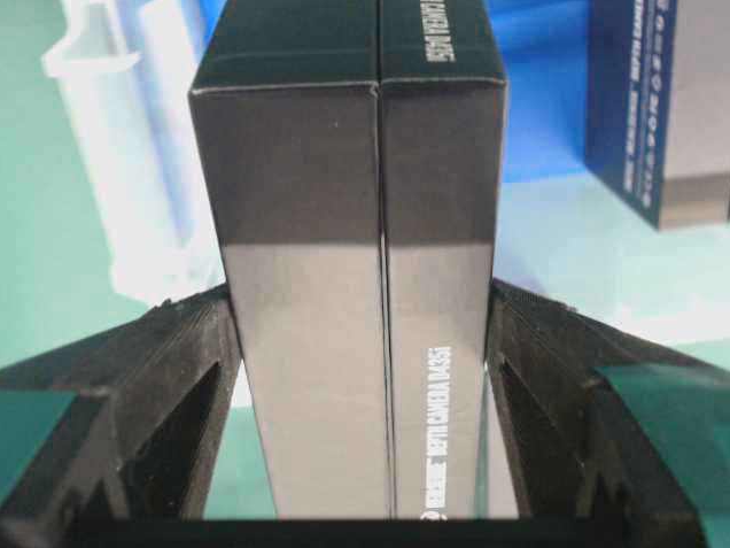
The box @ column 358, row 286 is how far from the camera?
14.2 cm
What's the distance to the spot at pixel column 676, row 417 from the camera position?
9.1 cm
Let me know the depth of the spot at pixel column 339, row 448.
17.0 cm
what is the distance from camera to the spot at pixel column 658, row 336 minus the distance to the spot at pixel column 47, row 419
18.9 cm
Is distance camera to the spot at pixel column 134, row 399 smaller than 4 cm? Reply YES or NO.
NO
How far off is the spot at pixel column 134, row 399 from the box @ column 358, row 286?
5.2 cm
